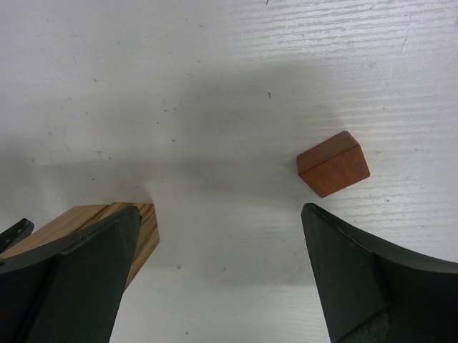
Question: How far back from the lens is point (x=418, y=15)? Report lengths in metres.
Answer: approximately 0.123 m

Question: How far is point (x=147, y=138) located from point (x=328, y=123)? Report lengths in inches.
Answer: approximately 4.0 in

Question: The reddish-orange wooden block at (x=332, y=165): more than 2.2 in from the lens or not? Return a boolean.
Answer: true

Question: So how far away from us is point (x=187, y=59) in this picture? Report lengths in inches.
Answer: approximately 5.8 in

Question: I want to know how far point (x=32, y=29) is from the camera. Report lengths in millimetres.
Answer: approximately 155 mm

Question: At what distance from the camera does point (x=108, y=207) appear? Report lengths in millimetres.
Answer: approximately 182 mm

